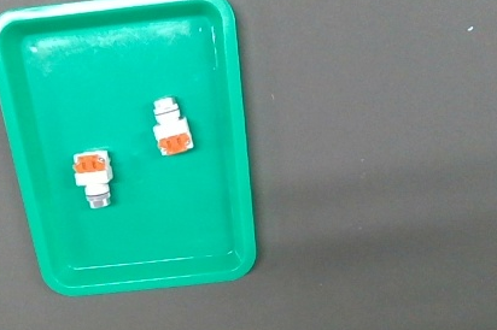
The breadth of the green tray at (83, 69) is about 262 mm.
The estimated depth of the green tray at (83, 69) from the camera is 525 mm.
